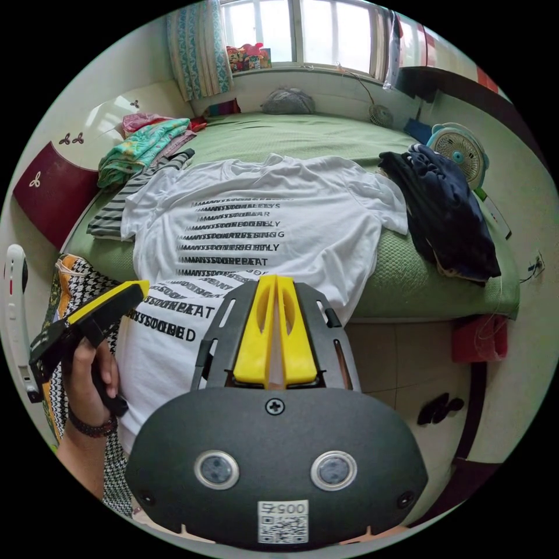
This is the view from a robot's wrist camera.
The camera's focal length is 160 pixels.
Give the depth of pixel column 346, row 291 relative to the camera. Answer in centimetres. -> The camera is 22.1 centimetres from pixel column 346, row 291.
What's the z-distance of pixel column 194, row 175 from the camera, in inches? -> Depth: 13.9 inches.
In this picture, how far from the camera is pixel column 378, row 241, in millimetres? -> Approximately 234 millimetres.
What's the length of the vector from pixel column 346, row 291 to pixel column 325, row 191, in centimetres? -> approx 21.7 centimetres
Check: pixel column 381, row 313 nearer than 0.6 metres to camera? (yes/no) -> Yes.
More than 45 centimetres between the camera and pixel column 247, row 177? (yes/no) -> No.
